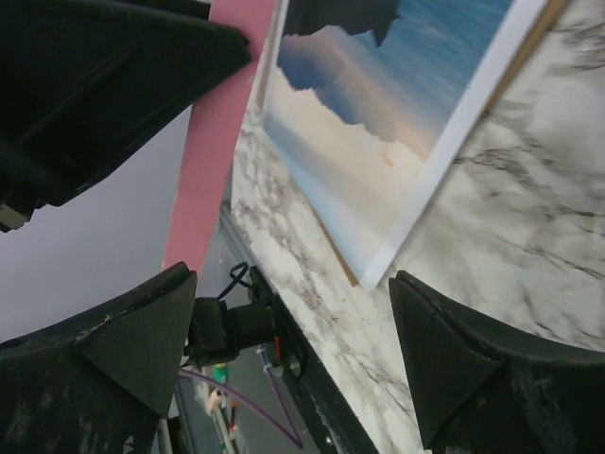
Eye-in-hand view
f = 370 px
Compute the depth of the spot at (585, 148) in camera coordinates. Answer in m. 0.176 m
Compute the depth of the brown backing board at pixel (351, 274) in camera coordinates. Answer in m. 0.368 m
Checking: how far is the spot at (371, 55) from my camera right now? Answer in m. 0.295 m
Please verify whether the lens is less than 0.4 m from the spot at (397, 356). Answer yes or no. yes
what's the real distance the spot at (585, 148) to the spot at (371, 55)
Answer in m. 0.176 m
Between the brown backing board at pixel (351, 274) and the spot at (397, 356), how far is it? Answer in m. 0.087 m
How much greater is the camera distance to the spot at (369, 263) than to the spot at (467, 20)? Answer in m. 0.125 m
